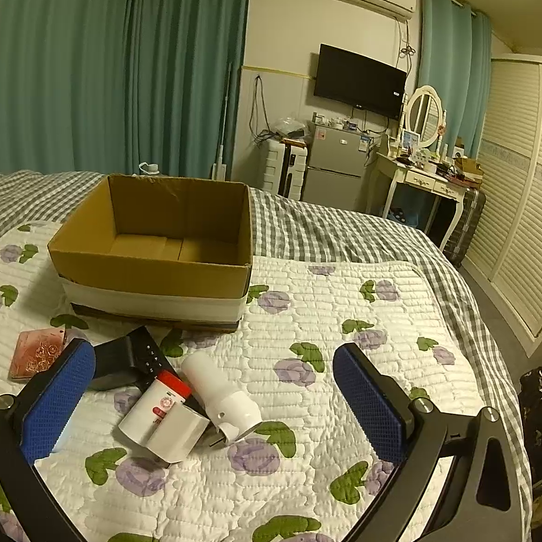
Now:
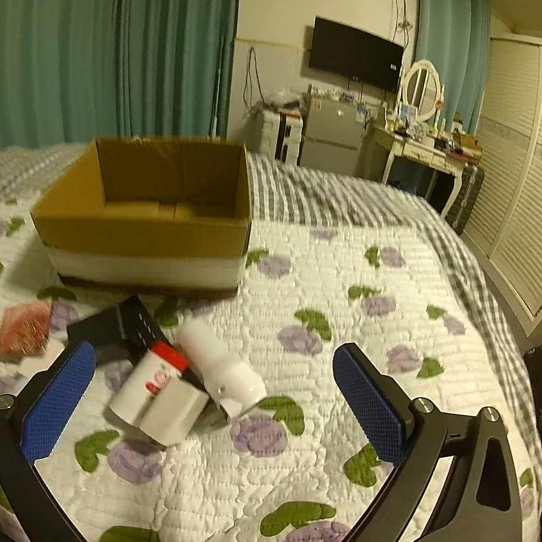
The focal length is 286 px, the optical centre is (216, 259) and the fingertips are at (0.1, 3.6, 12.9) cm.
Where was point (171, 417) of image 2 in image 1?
[175, 438]
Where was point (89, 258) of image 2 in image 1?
[100, 291]
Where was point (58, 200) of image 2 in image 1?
[72, 234]
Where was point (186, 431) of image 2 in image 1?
[187, 451]
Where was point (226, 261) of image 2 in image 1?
[228, 298]
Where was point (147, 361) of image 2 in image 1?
[154, 388]
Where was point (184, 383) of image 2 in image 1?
[187, 408]
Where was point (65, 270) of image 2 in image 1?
[78, 300]
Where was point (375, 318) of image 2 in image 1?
[366, 351]
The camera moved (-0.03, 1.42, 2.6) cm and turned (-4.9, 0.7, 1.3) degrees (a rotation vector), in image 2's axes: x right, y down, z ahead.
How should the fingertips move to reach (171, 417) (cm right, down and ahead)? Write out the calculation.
In image 1: (175, 438)
Lens distortion: too large to triangulate
Estimated depth ≈ 18.3 cm
Right of the camera ≈ -3.2 cm
Down from the camera ≈ 11.4 cm
Offset = (right, down, depth) - fingertips = (-3.2, 11.4, 18.3) - (0.1, 3.6, 12.9) = (-3.3, 7.8, 5.4) cm
Is that point where the fingertips would close? no
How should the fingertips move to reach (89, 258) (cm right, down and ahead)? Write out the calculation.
In image 1: (100, 291)
Lens distortion: too large to triangulate
Estimated depth ≈ 27.1 cm
Right of the camera ≈ -13.0 cm
Down from the camera ≈ -0.1 cm
Offset = (right, down, depth) - fingertips = (-13.0, -0.1, 27.1) - (0.1, 3.6, 12.9) = (-13.1, -3.7, 14.2) cm
Is that point where the fingertips would close? no
